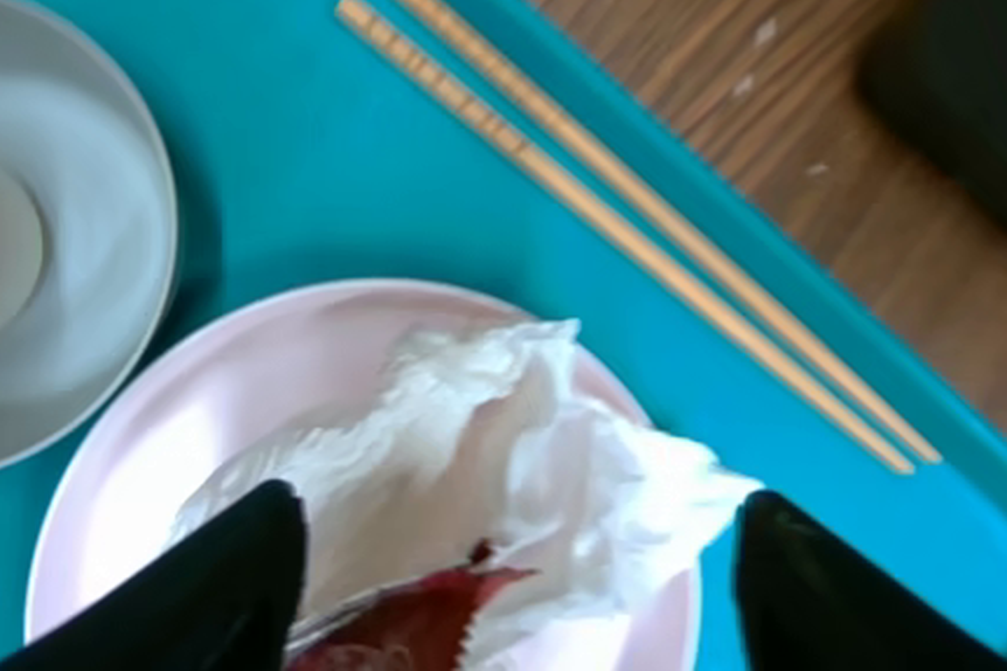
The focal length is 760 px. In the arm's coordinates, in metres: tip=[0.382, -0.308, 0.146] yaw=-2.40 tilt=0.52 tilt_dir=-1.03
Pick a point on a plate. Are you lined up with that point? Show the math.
Plate: at (101, 485)
Going straight down, the gripper lands at: (472, 406)
Error right in the picture ≈ -0.105 m
Error up in the picture ≈ -0.027 m
Picture right, in the arm's axes = (cos(yaw), sin(yaw)) = (cos(-2.40), sin(-2.40)) = (-0.737, -0.675)
Picture up, in the arm's axes = (-sin(yaw), cos(yaw)) = (0.675, -0.737)
Move = error right · picture right + error up · picture up = -0.105 · (-0.737, -0.675) + (-0.027) · (0.675, -0.737) = (0.059, 0.091) m
Target = tip + move = (0.382, -0.308) + (0.059, 0.091) = (0.441, -0.217) m
Length of the move = √(0.059² + 0.091²) = 0.108 m
Lined up (within 0.02 m)? 0.108 ≥ 0.02, so no
